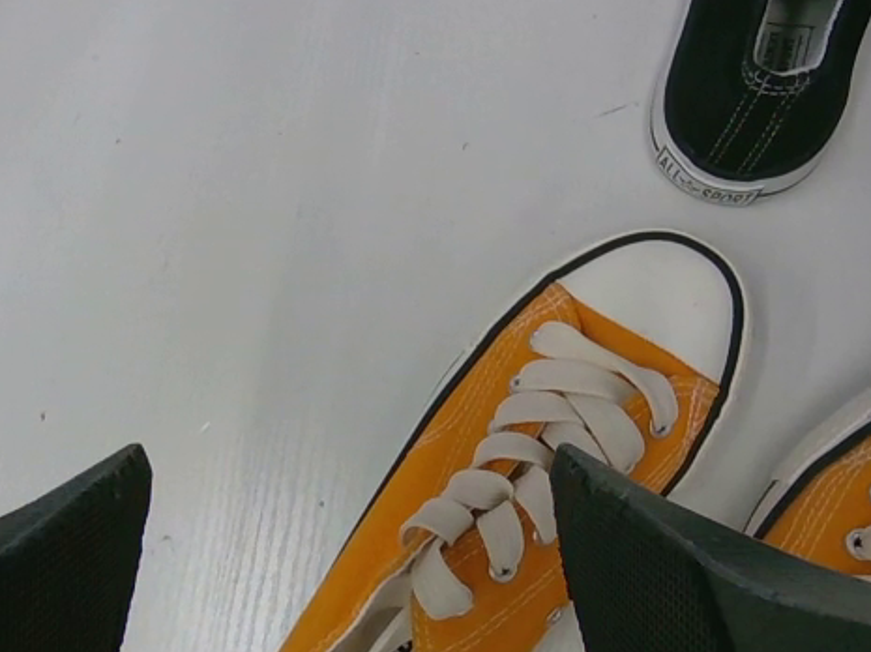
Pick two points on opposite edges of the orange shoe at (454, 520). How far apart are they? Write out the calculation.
Actual span ≈ 7.0 cm
Edges: (392, 470), (562, 608)
Span in pixels = sqrt((562 - 392)^2 + (608 - 470)^2) = 219 px
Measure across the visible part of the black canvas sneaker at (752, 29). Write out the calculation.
Actual span ≈ 6.0 cm
Edges: (690, 4), (851, 70)
Span in pixels = sqrt((851 - 690)^2 + (70 - 4)^2) = 174 px
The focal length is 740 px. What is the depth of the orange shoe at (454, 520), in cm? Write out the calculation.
Distance from the camera = focal length * actual span / span in pixels = 740 * 7.0 / 219 = 23.7 cm
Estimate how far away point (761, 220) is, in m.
0.278
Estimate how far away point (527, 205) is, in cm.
30.1
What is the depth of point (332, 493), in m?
0.290
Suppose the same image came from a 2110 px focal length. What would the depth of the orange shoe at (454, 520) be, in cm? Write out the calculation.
Distance from the camera = focal length * actual span / span in pixels = 2110 * 7.0 / 219 = 67.4 cm
